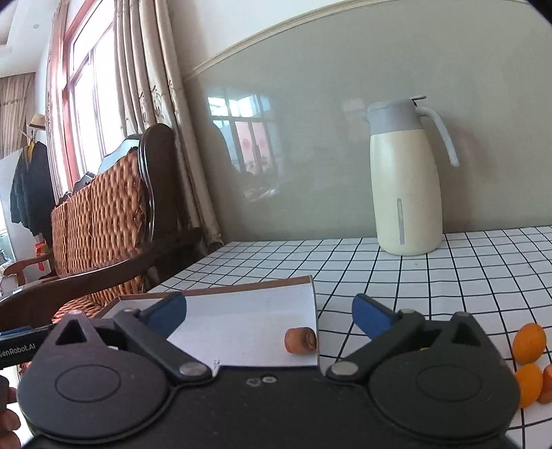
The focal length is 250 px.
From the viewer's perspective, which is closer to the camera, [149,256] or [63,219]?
[149,256]

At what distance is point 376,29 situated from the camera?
0.40 m

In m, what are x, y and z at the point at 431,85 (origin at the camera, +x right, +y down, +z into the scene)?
(0.338, -0.312, 0.394)

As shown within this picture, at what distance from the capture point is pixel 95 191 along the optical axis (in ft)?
2.88

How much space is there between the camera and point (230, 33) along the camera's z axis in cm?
59.6

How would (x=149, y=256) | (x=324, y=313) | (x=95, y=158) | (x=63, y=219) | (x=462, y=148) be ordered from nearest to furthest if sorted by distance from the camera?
(x=324, y=313) → (x=462, y=148) → (x=149, y=256) → (x=63, y=219) → (x=95, y=158)

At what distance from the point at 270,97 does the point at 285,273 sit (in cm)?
43.6

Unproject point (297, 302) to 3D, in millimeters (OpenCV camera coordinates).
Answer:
(37, 91, 340)

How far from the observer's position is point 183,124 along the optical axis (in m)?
0.70

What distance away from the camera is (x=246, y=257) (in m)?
0.60

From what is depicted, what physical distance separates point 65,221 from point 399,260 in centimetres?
168.7

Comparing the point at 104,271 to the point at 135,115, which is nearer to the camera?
the point at 104,271

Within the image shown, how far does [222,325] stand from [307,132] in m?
0.47

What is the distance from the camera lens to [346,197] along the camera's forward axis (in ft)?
1.89

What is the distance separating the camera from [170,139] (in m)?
0.71

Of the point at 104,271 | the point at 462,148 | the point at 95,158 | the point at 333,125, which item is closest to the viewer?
the point at 462,148

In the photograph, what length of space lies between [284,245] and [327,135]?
0.28 m

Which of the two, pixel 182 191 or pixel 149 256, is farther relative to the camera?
pixel 182 191

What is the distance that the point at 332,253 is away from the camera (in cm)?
50.8

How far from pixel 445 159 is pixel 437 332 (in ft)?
1.67

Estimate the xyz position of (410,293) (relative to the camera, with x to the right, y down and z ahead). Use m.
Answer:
(0.191, 0.080, 0.310)

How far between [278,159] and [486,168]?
1.640 ft

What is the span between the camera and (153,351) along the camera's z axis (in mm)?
62
